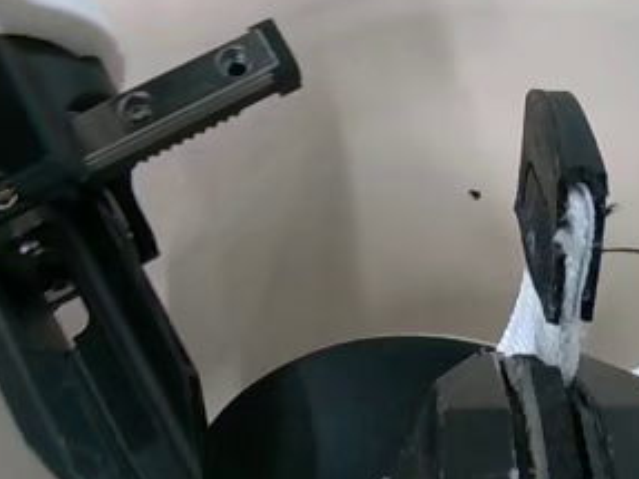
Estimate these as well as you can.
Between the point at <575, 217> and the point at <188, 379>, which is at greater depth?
The point at <188, 379>.

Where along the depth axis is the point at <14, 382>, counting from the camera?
About 0.156 meters.

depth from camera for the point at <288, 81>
About 0.162 meters.

